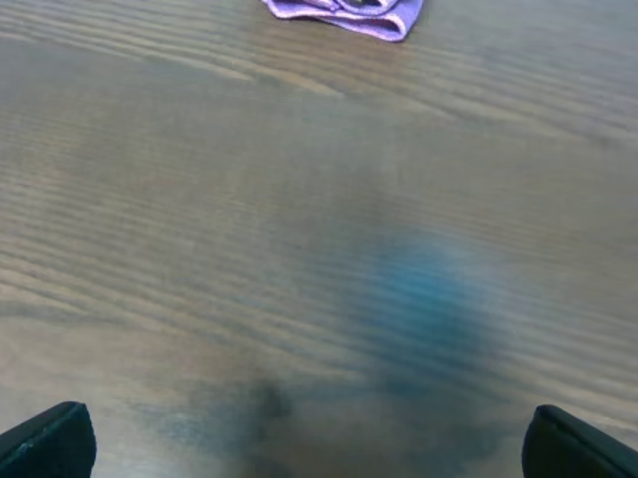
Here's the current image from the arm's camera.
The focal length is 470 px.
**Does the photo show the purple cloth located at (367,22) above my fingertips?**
Yes.

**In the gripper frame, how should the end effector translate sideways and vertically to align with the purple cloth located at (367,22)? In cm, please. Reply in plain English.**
To center the purple cloth located at (367,22) on the tool axis, the gripper moves 4.5 cm right and 7.9 cm up.

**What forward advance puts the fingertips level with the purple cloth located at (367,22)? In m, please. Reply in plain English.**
The gripper's remaining advance to be level with the purple cloth located at (367,22) is 0.307 m.

